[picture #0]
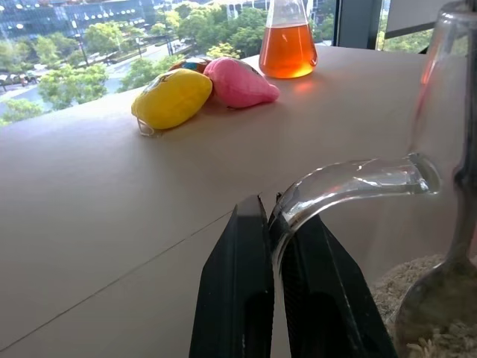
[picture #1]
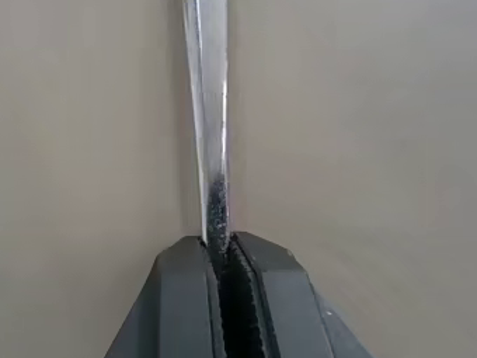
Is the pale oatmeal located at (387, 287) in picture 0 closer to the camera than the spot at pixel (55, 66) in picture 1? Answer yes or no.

No.

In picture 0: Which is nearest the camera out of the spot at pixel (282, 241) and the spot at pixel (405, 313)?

spot at pixel (282, 241)

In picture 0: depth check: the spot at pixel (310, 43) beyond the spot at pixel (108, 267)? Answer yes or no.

Yes.

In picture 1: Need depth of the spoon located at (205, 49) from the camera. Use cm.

11.5

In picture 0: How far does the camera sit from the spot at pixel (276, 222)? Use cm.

8.1

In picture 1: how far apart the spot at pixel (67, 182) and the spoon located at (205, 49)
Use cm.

3.9

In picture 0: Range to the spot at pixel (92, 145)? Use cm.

34.9

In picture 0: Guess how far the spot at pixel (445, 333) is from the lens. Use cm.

11.8

